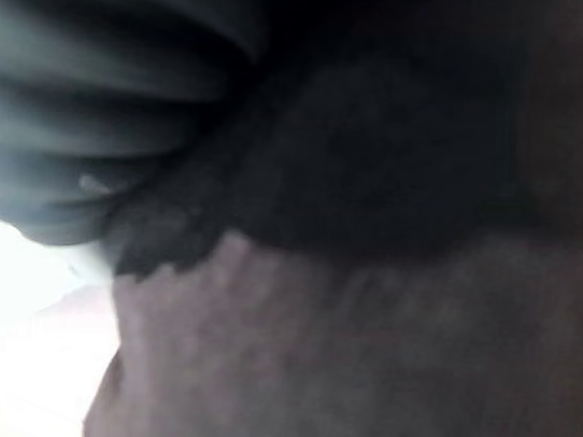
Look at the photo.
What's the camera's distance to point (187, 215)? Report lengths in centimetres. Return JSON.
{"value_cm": 7.0}
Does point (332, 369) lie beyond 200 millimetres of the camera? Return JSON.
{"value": false}
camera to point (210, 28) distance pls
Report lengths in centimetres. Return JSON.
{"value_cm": 6.4}
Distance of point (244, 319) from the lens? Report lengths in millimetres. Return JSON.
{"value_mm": 74}
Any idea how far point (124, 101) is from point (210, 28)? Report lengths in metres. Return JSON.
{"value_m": 0.021}
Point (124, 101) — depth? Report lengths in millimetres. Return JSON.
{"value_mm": 64}
